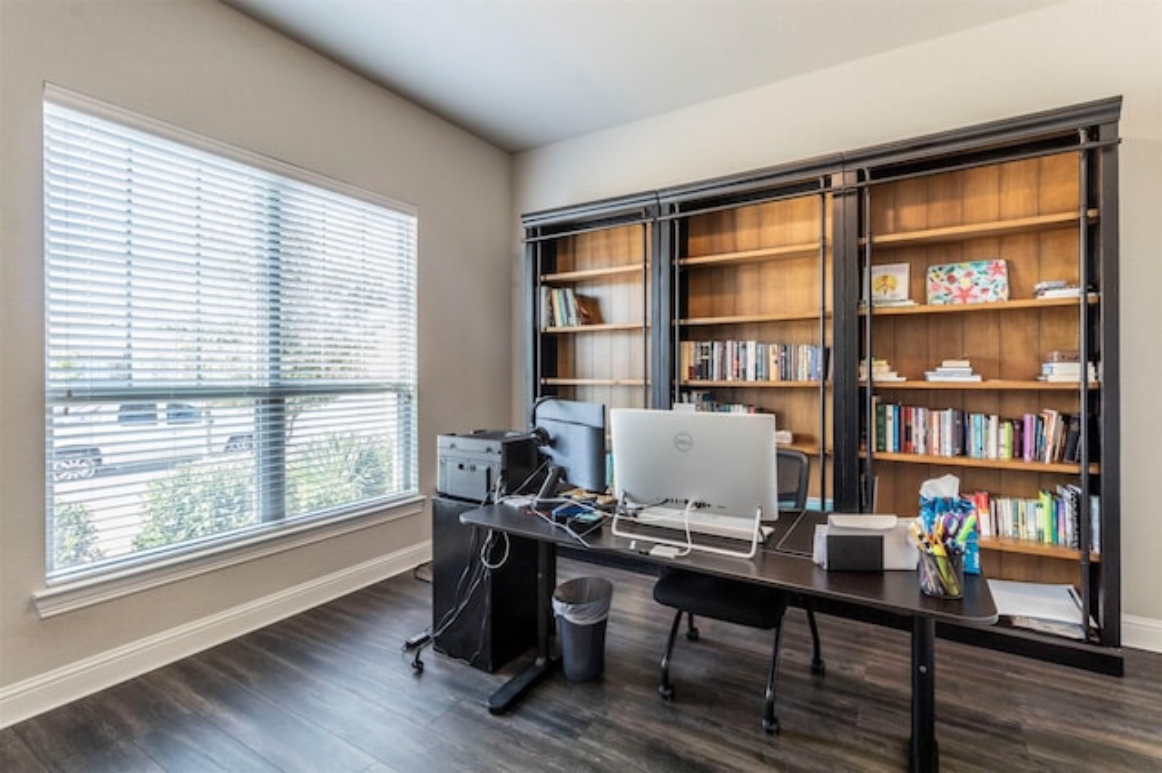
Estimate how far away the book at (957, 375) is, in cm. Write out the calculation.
Edge pixels: (925, 375), (981, 376)
True size ≈ 26.6 cm
Size in the image = √((981 − 925)² + (376 − 375)²) = 56 px
Focal length ≈ 550 px
Distance = focal length × true size / size in the image = 550 × 26.6 / 56 = 261.2 cm
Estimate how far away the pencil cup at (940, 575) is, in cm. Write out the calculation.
Edge pixels: (940, 555), (940, 598)
True size ≈ 10.9 cm
Size in the image = 598 − 555 = 43 px
Distance = focal length × true size / size in the image = 550 × 10.9 / 43 = 139.4 cm
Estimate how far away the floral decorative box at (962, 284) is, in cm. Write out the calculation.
Edge pixels: (925, 285), (1009, 281)
True size ≈ 39.8 cm
Size in the image = √((1009 − 925)² + (285 − 281)²) = 84 px
Distance = focal length × true size / size in the image = 550 × 39.8 / 84 = 260.6 cm
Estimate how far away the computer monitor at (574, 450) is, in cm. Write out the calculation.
Edge pixels: (575, 400), (575, 487)
True size ≈ 32.8 cm
Size in the image = 487 − 400 = 87 px
Distance = focal length × true size / size in the image = 550 × 32.8 / 87 = 207.4 cm
